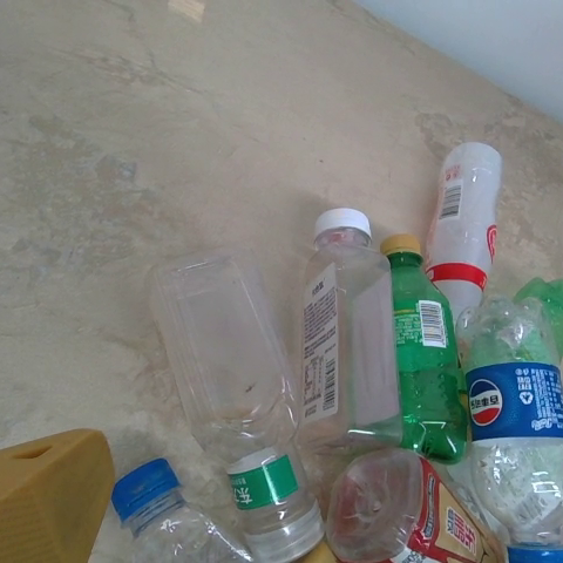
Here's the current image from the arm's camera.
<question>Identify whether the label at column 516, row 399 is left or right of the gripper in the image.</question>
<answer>Right.</answer>
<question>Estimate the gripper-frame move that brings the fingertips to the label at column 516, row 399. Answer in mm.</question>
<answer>102 mm to the right; 101 mm down; 131 mm forward.</answer>
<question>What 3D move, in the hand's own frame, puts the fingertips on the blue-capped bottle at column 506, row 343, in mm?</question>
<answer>116 mm to the right; 102 mm down; 189 mm forward.</answer>
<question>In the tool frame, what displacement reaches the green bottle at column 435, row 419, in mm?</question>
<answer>61 mm to the right; 123 mm down; 139 mm forward.</answer>
